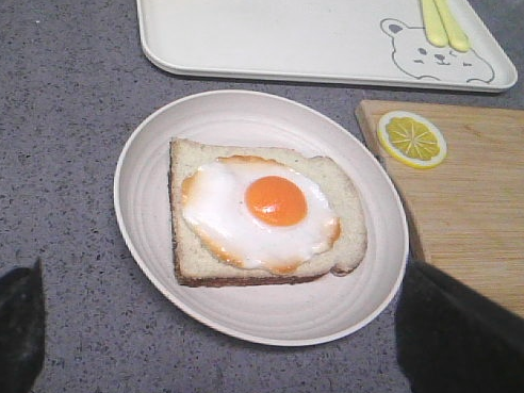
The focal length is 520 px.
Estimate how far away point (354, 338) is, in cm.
32.5
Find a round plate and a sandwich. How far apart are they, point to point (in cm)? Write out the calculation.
Round plate: pixel (144, 158), depth ≈ 35.8 cm
Sandwich: pixel (265, 212), depth ≈ 33.6 cm
Offset across the image ≈ 8.9 cm
Depth offset = 35.8 - 33.6 = 2.2 cm
Total distance = √(offset across the image² + depth offset²) = √(8.9² + 2.2²) = 9.2 cm
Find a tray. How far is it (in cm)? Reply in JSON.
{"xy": [305, 19], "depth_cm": 52.4}
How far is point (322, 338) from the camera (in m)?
0.29
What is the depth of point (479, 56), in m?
0.55
